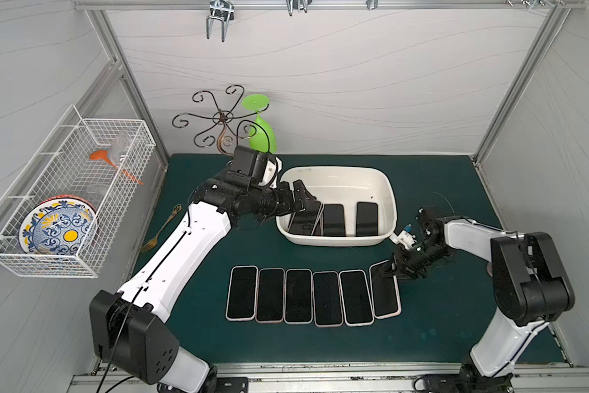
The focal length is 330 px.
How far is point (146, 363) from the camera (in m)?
0.419
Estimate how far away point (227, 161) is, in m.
1.007
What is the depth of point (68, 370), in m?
0.774
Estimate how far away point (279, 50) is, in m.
0.956
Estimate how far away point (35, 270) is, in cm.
58.2
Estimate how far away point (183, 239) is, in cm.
49.1
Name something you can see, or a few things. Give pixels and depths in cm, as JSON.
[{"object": "mint green case phone", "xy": [298, 297], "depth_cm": 89.0}, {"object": "rose case phone", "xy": [271, 283], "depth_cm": 92.0}, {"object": "cream case phone", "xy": [354, 289], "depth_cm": 90.4}, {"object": "small metal bracket", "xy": [372, 2], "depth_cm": 79.6}, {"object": "aluminium base rail", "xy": [273, 390], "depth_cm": 76.3}, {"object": "brass spoon", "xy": [150, 243], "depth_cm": 99.7}]
